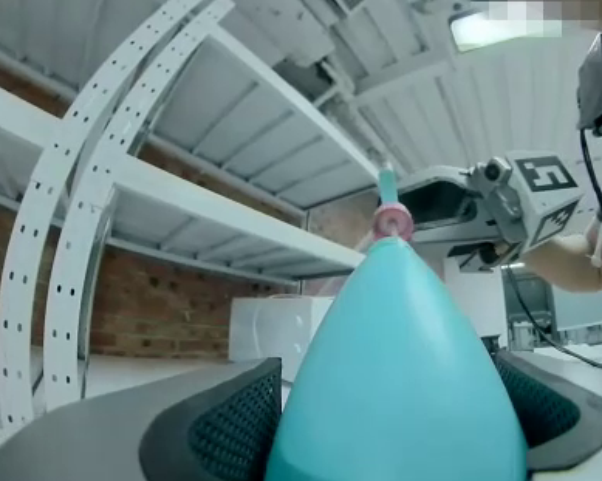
nearer of the spot at (181, 262) and the spot at (307, 90):
the spot at (181, 262)
the spot at (553, 294) depth value:
251 centimetres
distance from camera to the spot at (539, 122):
127 centimetres
distance between the spot at (539, 122) and the spot at (181, 262):
286 centimetres
Distance (the spot at (553, 294), the spot at (536, 291)):
33 centimetres
the spot at (536, 56) distance to camera:
82 centimetres
